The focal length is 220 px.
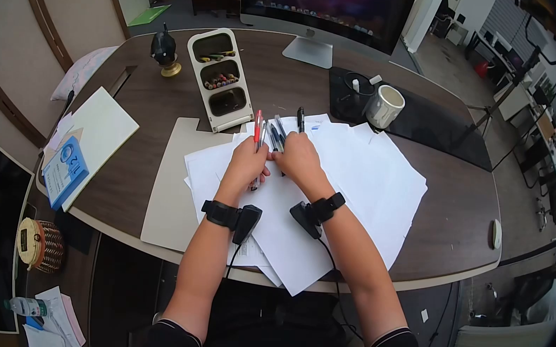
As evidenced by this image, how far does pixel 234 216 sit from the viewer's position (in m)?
0.357

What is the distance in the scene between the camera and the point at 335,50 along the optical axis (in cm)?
70.2

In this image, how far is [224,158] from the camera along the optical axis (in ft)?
1.480

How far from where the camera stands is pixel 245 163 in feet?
1.190

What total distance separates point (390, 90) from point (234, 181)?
48.0cm

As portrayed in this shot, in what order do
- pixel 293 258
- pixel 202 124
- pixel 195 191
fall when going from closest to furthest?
pixel 293 258 → pixel 195 191 → pixel 202 124

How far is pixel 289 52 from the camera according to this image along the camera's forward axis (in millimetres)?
662

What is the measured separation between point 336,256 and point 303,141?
0.695ft

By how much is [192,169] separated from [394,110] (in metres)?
0.510

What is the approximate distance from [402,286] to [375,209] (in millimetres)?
256

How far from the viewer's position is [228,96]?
20.97 inches

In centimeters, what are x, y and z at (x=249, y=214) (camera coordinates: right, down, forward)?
(-4.6, 6.8, 35.1)

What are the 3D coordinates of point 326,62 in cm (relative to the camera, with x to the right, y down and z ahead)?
(17.1, -38.0, 65.9)

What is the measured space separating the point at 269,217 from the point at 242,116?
241 mm

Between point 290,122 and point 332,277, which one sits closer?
point 332,277

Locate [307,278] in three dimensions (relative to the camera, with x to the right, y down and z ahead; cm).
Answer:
(5.8, 19.6, 36.8)

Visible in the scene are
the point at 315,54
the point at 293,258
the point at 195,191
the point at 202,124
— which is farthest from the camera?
the point at 315,54

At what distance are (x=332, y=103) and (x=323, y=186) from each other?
32.2 cm

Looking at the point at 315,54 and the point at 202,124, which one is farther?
the point at 315,54

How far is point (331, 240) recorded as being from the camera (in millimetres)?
334

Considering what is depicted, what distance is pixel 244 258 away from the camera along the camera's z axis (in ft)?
1.254

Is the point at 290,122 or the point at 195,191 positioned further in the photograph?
the point at 290,122

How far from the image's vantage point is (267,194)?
0.433 metres
